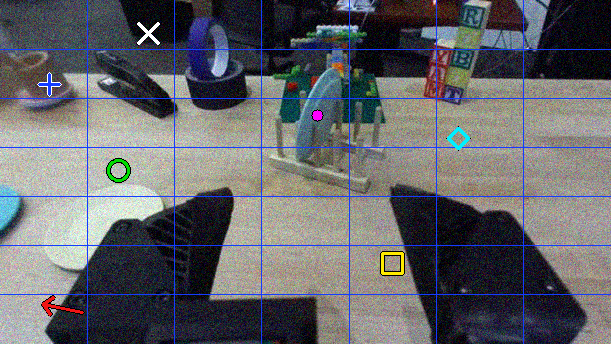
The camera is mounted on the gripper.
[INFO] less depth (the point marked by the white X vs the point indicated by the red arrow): The point indicated by the red arrow
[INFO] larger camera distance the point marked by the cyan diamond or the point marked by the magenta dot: The point marked by the cyan diamond
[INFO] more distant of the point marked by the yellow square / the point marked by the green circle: The point marked by the green circle
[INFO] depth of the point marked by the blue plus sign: 56 cm
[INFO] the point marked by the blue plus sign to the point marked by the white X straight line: 286 cm
